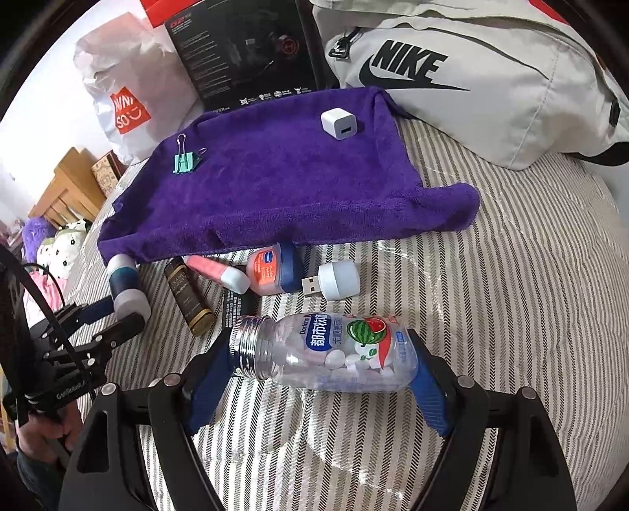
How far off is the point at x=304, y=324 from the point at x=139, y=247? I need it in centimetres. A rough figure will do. 19 centimetres
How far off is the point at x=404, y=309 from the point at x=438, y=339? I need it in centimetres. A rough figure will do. 3 centimetres
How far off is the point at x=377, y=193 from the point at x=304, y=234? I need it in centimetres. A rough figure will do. 7 centimetres
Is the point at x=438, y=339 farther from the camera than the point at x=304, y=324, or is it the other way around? The point at x=438, y=339
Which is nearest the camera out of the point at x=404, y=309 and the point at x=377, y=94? The point at x=404, y=309
